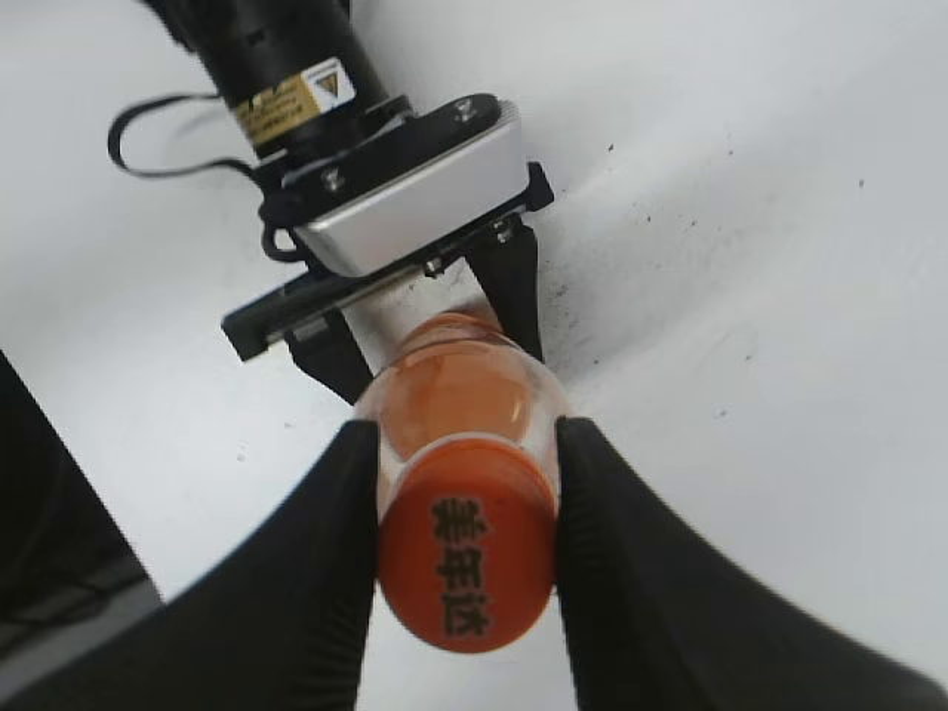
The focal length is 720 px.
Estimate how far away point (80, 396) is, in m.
0.353
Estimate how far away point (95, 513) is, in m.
0.393
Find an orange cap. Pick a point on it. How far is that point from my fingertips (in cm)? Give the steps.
Where the fingertips would meet: at (470, 481), depth: about 12.1 cm
Orange cap: at (468, 525), depth: about 10.3 cm
Forward = object depth - fingertip depth = 10.3 - 12.1 = -1.8 cm
Right of the fingertips: about 0.0 cm
Down from the fingertips: about 0.2 cm
Total distance = sqrt(forward^2 + right^2 + down^2) = sqrt((-1.8)^2 + 0.0^2 + 0.2^2) = 1.8 cm
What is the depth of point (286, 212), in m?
0.199
